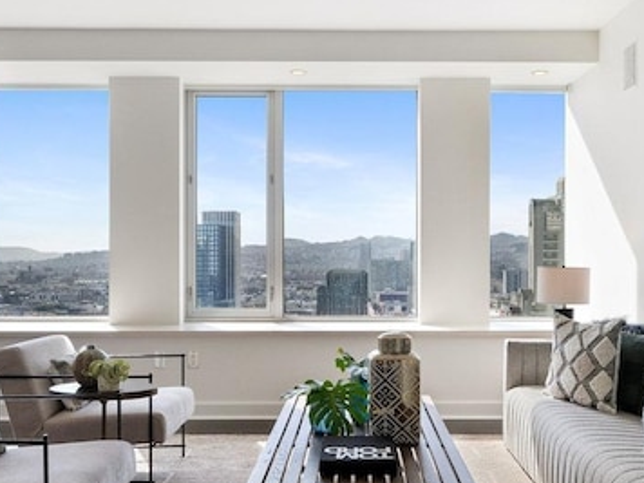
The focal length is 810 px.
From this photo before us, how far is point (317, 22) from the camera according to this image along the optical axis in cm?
551

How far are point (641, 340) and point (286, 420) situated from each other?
74.1 inches

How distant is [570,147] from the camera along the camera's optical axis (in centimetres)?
631

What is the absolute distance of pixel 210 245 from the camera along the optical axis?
256 inches

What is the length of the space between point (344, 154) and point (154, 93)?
154 centimetres

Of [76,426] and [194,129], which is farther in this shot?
[194,129]

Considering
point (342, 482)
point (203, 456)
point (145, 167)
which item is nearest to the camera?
point (342, 482)

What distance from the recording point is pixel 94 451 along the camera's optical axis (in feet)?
11.0

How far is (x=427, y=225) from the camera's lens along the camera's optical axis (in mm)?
6100

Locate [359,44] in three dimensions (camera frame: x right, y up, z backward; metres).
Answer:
(0.26, 1.38, -5.69)

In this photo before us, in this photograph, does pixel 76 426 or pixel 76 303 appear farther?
pixel 76 303

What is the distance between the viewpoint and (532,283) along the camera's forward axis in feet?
21.1

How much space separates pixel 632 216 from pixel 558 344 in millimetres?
1027

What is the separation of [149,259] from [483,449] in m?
2.83

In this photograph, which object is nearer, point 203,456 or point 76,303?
point 203,456

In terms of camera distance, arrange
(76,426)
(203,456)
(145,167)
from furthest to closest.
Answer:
(145,167) → (203,456) → (76,426)

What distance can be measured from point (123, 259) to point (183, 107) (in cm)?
128

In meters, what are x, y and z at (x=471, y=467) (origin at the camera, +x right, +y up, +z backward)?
(0.88, -1.33, -4.70)

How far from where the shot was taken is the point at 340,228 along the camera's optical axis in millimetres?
6506

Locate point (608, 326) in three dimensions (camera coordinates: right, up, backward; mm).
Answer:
(1552, -460, -4313)

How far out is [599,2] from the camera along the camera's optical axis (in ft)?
16.4

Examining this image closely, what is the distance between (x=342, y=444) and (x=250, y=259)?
11.0 ft

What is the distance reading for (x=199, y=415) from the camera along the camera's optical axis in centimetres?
591
